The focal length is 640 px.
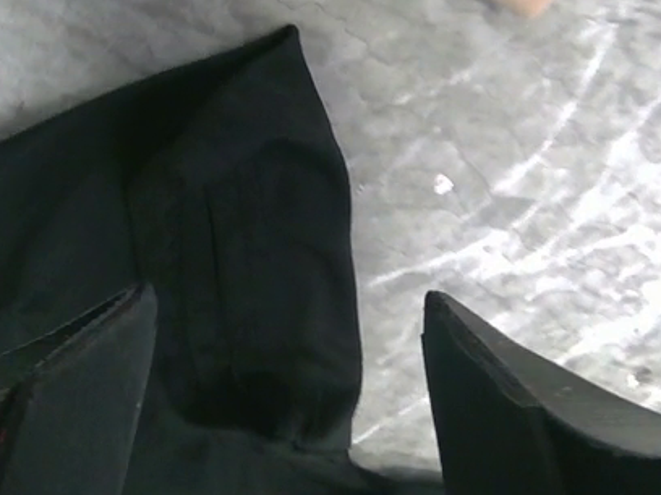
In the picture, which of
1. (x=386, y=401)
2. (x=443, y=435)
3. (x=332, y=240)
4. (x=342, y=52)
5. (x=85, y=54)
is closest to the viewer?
(x=443, y=435)

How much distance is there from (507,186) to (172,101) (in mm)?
121

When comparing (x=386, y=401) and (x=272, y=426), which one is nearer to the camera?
(x=272, y=426)

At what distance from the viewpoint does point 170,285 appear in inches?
7.43

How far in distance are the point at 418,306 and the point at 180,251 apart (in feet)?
0.31

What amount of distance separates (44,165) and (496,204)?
5.79 inches

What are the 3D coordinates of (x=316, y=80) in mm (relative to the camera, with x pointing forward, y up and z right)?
(175, 47, -4)

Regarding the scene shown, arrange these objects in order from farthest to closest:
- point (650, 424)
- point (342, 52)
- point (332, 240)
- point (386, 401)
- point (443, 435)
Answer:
point (386, 401) > point (332, 240) > point (342, 52) > point (443, 435) > point (650, 424)

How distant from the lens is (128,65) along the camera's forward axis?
155 millimetres

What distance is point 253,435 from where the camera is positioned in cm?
19.6

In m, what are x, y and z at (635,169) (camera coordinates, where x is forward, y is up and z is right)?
(0.239, 0.030, 0.115)

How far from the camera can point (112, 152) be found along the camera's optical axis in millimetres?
159

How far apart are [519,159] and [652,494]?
0.584 feet

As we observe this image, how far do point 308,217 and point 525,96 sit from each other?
8.1 centimetres

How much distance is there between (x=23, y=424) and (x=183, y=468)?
15.1 centimetres

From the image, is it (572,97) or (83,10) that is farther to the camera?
(572,97)

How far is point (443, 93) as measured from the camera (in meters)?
0.19

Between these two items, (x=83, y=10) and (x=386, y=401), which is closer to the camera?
(x=83, y=10)

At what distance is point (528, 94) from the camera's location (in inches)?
8.03

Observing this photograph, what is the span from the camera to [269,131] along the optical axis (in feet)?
0.52

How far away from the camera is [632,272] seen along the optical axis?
10.70 inches

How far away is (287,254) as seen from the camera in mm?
195

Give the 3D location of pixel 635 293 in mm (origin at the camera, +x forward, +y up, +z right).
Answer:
(280, -20, 133)
